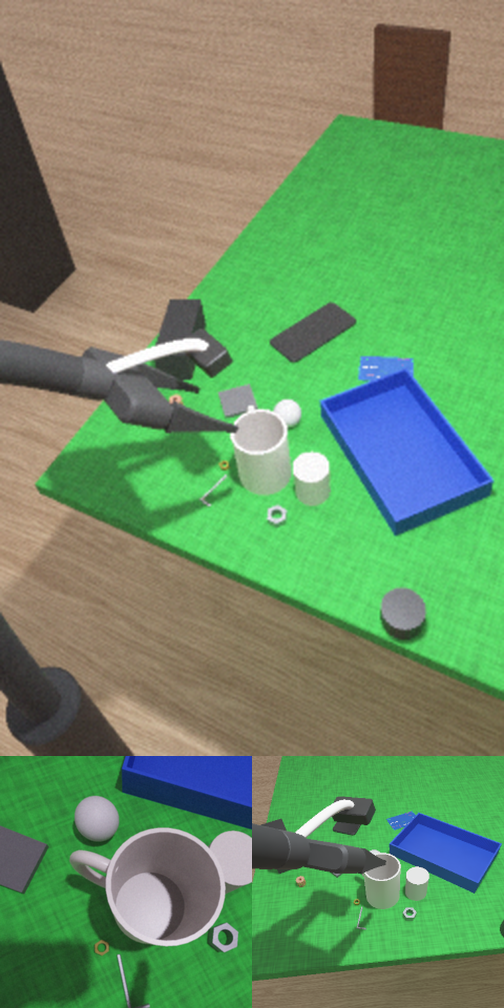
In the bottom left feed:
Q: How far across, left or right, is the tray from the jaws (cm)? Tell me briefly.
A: That's 12 centimeters to the right.
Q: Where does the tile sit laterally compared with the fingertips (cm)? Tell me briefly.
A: Looks like 13 centimeters to the left.
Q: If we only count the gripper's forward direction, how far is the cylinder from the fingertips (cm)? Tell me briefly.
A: Roughly 13 centimeters ahead of the tips.
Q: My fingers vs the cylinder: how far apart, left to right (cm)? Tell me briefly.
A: About 8 centimeters to the right, I think.
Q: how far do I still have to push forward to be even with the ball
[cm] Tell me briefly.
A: Something like 16 centimeters.
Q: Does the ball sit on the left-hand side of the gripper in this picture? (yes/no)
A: Yes
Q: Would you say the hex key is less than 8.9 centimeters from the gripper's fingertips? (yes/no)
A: No
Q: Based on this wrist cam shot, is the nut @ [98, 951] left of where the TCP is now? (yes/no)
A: Yes
